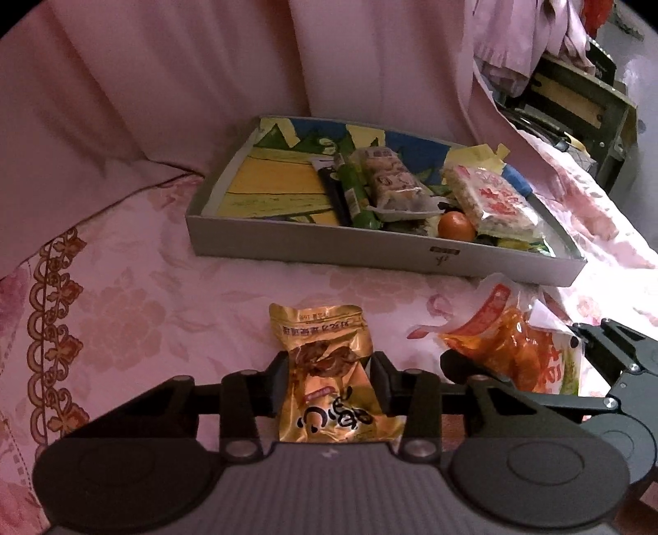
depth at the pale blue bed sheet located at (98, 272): not visible
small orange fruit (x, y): (455, 225)
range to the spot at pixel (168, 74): 9.5 inches
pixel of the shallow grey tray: (370, 251)
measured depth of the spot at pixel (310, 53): 11.2 inches
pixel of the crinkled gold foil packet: (329, 371)
